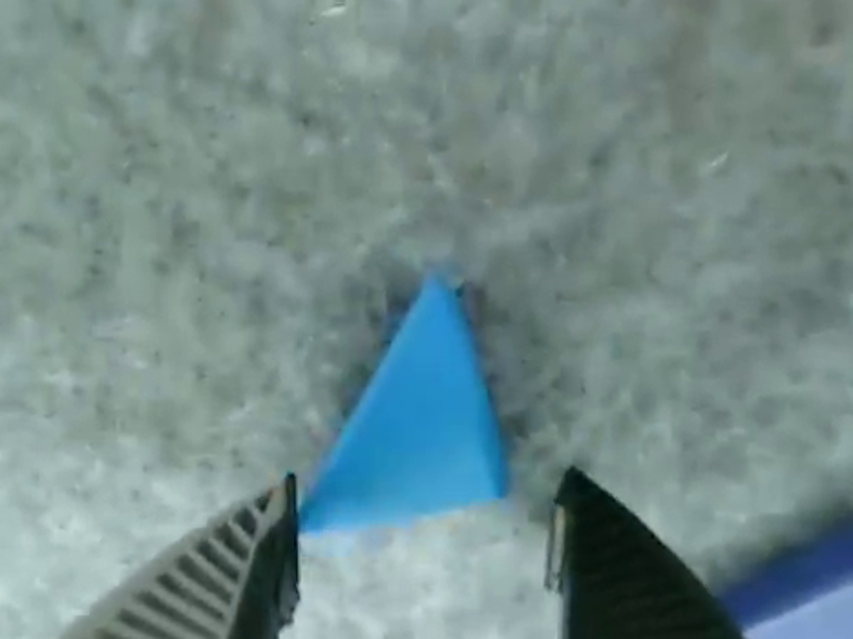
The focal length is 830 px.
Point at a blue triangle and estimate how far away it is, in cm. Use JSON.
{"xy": [415, 455], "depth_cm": 11.6}
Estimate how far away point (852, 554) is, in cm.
11.5
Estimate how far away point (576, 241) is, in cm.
10.9
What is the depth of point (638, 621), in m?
0.084
